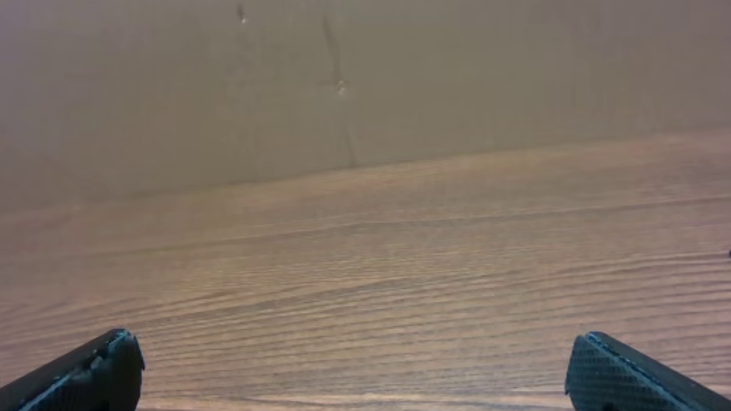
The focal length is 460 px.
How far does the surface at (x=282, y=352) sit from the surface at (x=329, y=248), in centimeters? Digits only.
13.9
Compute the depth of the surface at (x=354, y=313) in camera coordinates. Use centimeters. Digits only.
38.2
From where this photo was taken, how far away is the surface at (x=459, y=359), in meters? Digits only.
0.323
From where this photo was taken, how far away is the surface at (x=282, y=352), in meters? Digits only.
0.359
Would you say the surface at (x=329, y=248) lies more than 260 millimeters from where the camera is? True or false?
true
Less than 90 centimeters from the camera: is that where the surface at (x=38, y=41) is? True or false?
true
